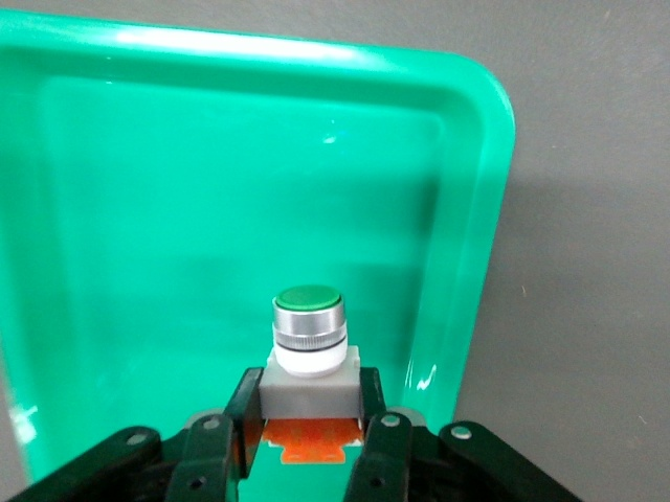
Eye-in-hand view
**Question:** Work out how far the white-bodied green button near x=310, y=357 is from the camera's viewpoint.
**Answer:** Roughly 0.143 m.

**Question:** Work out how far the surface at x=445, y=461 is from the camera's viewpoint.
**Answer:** Roughly 0.106 m.

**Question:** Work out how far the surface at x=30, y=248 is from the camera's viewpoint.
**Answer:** Roughly 0.221 m.

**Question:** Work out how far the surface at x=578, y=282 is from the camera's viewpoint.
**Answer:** Roughly 0.239 m.

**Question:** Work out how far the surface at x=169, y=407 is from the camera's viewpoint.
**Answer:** Roughly 0.278 m.

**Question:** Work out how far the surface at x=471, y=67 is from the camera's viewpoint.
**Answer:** Roughly 0.179 m.

